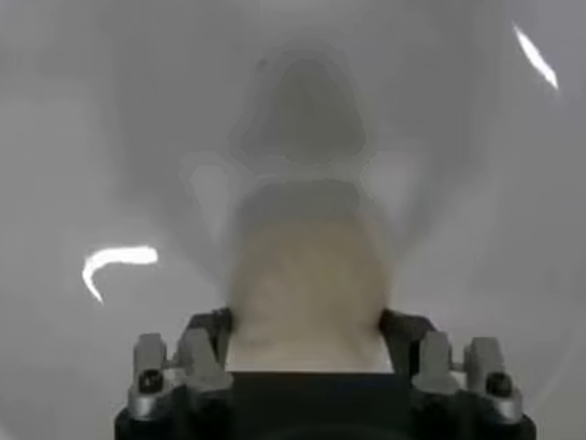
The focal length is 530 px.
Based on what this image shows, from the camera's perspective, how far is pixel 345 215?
0.25 meters

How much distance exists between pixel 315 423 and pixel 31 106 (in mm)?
173

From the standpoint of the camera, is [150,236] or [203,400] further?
[150,236]

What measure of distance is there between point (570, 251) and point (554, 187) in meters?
0.03

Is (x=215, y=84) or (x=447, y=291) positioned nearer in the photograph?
(x=215, y=84)

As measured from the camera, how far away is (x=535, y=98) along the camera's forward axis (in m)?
0.25

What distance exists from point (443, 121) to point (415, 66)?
0.097 ft

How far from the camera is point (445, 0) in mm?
238

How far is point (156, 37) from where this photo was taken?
0.23m

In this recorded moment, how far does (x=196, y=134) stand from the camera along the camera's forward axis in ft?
0.78

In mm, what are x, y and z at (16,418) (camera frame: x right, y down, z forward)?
(-124, 88, 234)

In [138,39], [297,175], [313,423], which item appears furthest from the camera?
[297,175]

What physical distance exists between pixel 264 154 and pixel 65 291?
110 mm

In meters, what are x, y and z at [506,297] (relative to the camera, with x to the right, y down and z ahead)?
(0.108, 0.039, 0.269)

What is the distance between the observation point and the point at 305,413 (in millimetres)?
150

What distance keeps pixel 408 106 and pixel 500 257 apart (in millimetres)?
89

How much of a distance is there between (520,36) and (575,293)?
0.428ft

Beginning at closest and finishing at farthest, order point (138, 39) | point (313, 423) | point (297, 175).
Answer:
point (313, 423) < point (138, 39) < point (297, 175)

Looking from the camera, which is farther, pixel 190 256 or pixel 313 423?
pixel 190 256

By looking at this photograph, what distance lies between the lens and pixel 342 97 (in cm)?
24.5

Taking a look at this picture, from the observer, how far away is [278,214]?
250 millimetres

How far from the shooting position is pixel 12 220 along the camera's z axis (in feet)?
0.74

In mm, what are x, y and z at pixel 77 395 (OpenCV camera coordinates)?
(-99, 81, 243)
